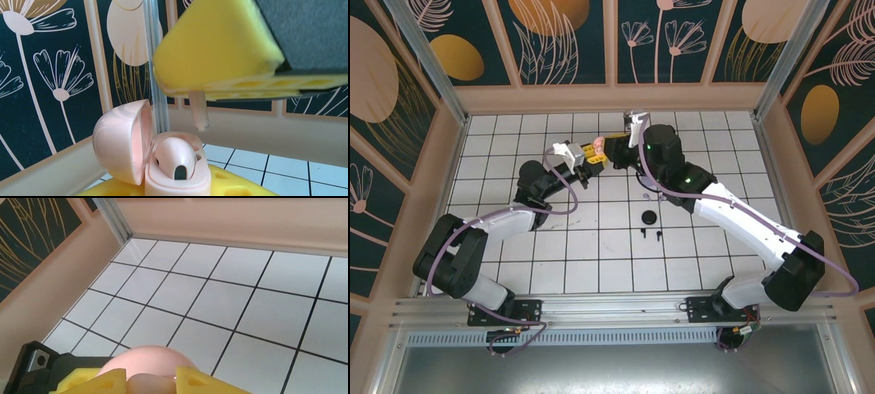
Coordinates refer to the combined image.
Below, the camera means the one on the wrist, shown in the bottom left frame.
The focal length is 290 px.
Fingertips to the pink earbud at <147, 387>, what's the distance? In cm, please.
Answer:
1.0
